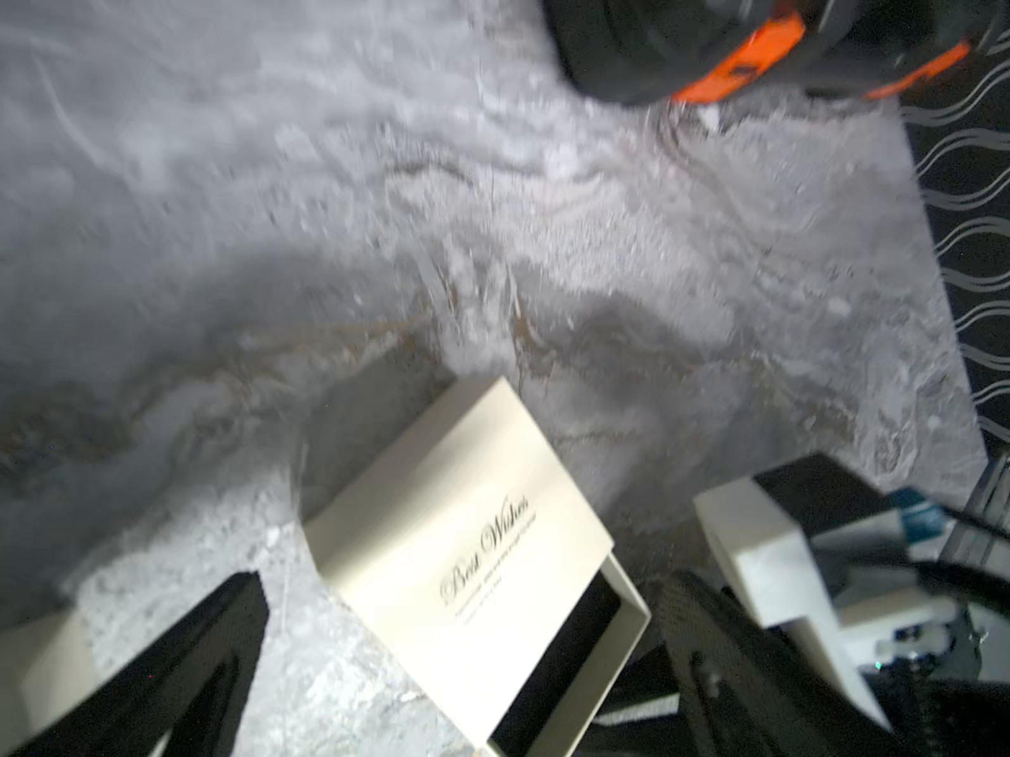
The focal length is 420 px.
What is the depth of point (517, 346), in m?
0.189
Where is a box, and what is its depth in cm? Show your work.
Pixel: (460, 545)
Edges: (403, 666), (587, 502)
Apparent size = sqrt((587 - 403)^2 + (666 - 502)^2) = 246 px
Actual size ≈ 7.9 cm
Depth = focal length * actual size / apparent size = 420 * 7.9 / 246 = 13.5 cm
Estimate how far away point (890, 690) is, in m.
0.139
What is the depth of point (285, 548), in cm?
14.3
